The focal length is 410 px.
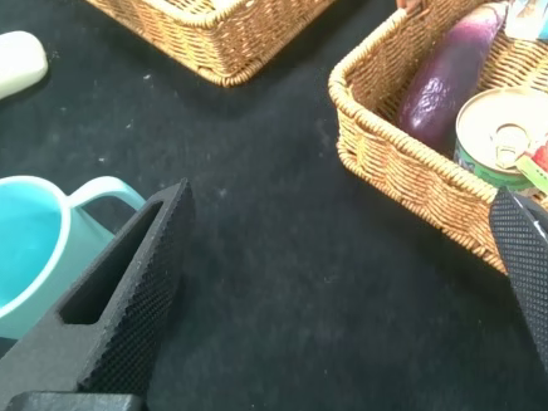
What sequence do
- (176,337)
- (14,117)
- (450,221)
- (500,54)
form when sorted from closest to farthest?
(450,221) < (176,337) < (500,54) < (14,117)

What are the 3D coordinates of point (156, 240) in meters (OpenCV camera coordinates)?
(-0.028, 0.008, 0.100)

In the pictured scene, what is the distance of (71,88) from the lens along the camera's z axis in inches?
15.91

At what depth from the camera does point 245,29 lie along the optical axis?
0.33m

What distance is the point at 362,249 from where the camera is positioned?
265 mm

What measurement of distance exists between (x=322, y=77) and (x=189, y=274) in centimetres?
19.4

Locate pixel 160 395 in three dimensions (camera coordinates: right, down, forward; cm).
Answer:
(-6.8, 11.5, 24.9)

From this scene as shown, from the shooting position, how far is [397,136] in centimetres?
22.1

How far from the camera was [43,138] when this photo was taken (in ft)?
1.24

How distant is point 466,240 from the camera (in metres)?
0.24

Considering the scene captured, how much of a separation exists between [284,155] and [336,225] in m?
0.07

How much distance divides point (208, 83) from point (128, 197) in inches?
6.88

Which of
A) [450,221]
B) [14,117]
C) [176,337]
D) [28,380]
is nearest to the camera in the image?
[28,380]

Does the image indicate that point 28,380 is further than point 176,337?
No

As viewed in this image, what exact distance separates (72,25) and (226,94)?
0.22 metres

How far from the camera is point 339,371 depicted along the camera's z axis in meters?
0.23

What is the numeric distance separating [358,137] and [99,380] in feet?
0.72

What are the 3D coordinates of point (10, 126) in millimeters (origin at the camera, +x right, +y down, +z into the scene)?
(-238, -72, 394)

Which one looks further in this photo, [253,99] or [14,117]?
[14,117]

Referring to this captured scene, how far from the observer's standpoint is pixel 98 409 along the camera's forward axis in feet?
0.21

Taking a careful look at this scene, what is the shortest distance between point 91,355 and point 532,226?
3.98 inches

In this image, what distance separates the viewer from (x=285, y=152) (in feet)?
1.04

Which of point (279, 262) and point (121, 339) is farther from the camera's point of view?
point (279, 262)
